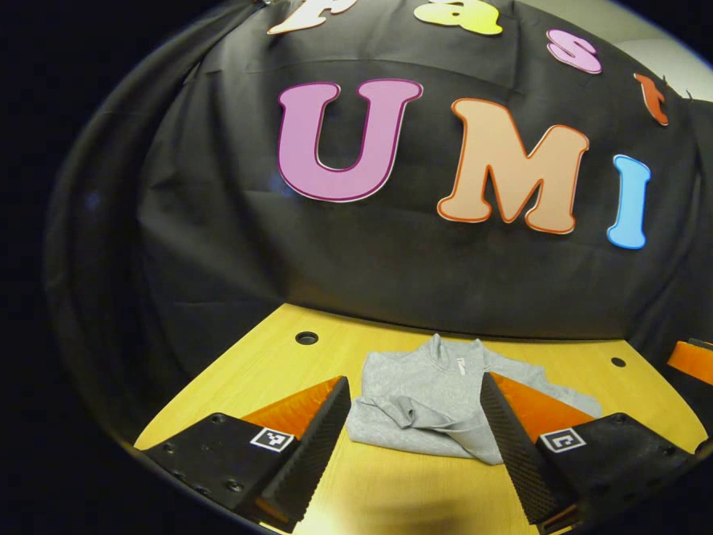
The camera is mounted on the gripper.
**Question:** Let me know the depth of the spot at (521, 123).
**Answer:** About 31.2 centimeters.

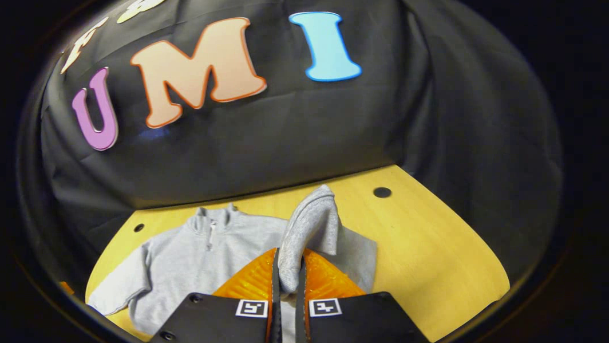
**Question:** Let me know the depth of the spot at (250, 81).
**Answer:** About 43.3 centimeters.

